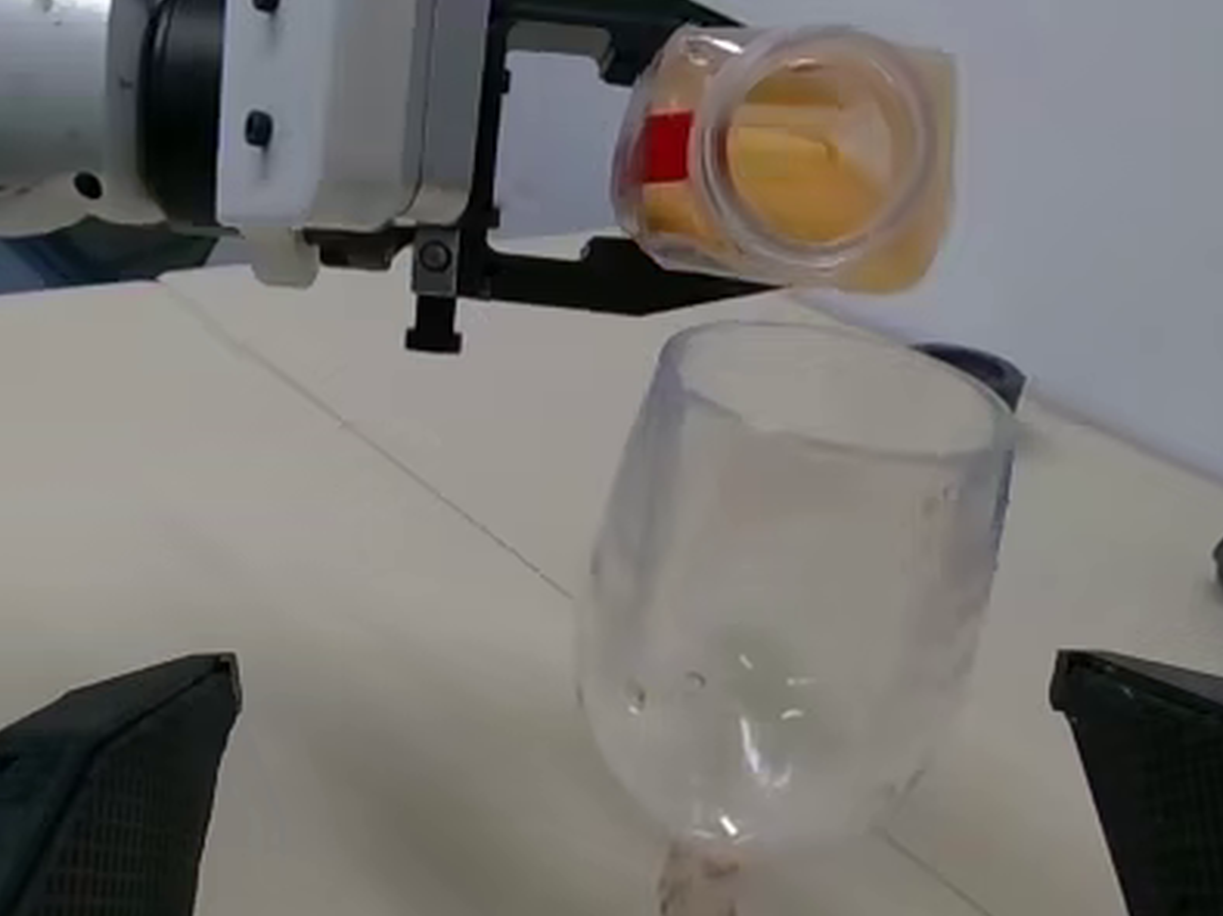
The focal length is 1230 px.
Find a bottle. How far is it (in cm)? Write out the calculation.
Location: (783, 156)
Opposite edges: (619, 137), (952, 170)
Size in the image = √((952 - 619)² + (170 - 137)²) = 335 px
Actual size ≈ 5.8 cm
Depth = focal length × actual size / size in the image = 1230 × 5.8 / 335 = 21.3 cm
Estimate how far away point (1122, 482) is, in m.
0.62
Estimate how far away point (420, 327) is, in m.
0.26
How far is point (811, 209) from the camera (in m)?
0.20
